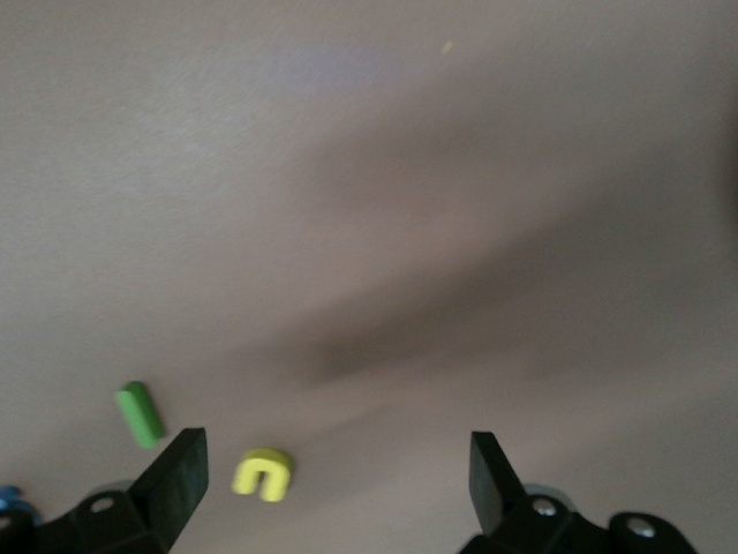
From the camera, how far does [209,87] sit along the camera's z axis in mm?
170

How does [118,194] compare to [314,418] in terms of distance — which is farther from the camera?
[314,418]

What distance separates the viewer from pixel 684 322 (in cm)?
19.8

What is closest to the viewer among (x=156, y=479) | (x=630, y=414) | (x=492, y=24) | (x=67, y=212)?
(x=156, y=479)

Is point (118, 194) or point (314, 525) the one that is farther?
point (314, 525)

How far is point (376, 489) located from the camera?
0.22m

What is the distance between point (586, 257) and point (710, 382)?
0.09m

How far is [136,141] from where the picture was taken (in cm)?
17.6

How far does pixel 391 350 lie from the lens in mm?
202

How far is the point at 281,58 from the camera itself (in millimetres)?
167

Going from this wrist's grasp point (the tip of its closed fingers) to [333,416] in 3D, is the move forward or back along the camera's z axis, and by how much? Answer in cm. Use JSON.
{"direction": "forward", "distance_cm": 4.8}

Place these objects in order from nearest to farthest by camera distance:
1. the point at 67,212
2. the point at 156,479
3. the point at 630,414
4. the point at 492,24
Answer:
the point at 156,479 → the point at 492,24 → the point at 67,212 → the point at 630,414

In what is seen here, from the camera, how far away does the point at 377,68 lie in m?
0.17

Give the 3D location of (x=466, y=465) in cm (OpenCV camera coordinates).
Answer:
(4.7, 9.3, 22.0)

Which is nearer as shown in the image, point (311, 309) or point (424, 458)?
point (311, 309)

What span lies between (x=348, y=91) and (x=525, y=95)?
6.8cm

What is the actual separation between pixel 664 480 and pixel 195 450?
8.86 inches

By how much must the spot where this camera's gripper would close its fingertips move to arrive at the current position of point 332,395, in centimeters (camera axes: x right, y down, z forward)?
(-0.7, -0.5, 4.4)

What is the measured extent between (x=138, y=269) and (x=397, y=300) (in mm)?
112

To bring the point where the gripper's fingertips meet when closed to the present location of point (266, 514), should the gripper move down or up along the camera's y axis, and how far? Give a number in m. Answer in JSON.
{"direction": "down", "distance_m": 0.062}

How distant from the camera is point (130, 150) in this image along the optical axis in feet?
0.58

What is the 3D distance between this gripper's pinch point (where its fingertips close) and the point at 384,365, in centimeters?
4.8

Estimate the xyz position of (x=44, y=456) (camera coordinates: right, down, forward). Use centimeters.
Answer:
(-16.2, 8.8, 21.9)

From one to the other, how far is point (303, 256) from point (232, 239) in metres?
0.03

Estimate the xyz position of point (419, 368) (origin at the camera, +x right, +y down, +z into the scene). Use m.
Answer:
(0.022, 0.041, 0.204)

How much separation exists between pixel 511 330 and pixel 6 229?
0.726ft

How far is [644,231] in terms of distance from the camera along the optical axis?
0.19 m
